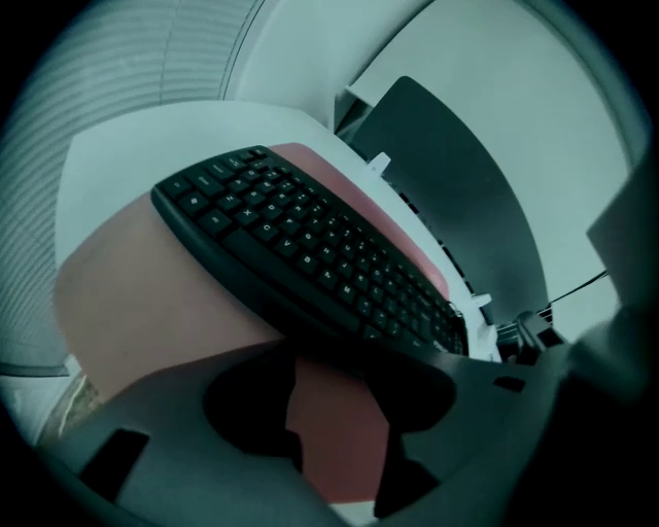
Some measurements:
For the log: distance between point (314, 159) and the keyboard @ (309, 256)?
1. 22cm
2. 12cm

1

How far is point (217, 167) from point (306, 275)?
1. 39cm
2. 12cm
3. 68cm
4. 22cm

2

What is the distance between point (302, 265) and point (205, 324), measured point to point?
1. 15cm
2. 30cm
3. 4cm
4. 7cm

4

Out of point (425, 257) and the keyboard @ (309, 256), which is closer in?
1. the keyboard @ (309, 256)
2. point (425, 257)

1

